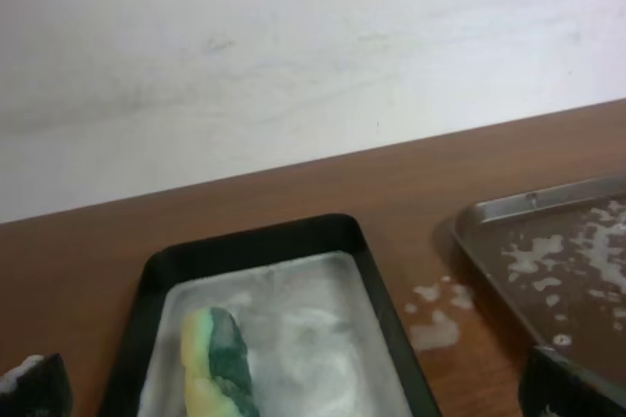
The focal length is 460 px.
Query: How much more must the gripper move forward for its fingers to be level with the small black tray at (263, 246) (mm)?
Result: Approx. 293 mm
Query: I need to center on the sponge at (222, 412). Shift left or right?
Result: Left
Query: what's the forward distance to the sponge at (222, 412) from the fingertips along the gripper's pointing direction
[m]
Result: Approx. 0.099 m
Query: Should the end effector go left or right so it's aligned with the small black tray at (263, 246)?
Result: Left
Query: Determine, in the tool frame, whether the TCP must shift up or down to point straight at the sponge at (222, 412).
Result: Down
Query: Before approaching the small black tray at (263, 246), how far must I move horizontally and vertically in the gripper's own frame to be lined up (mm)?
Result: Left 32 mm; down 140 mm
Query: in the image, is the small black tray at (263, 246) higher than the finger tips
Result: Yes
